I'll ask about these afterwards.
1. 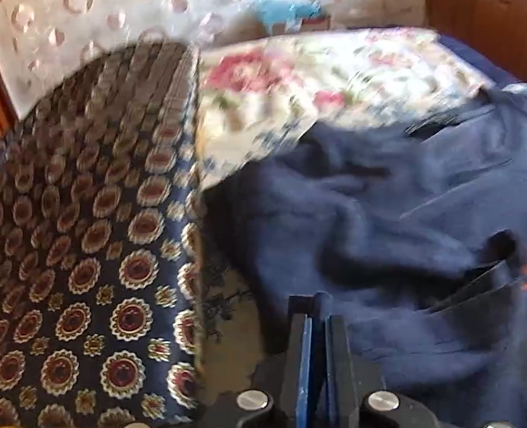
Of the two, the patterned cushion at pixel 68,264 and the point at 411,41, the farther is the point at 411,41.
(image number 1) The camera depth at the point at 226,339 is 17.6cm.
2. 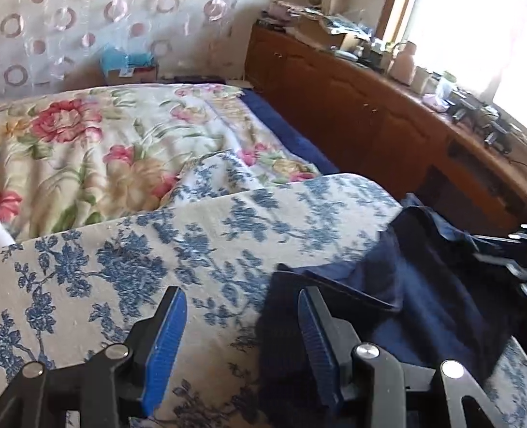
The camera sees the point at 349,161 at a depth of 146.3cm.
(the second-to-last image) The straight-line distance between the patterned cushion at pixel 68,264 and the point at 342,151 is 18.8cm.
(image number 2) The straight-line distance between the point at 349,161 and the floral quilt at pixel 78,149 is 122.0cm.
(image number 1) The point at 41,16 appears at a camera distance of 144.4cm.
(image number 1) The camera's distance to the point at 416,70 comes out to 99.4cm.
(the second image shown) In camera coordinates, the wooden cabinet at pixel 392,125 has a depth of 120.1cm.
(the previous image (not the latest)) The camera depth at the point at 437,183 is 22.2cm.
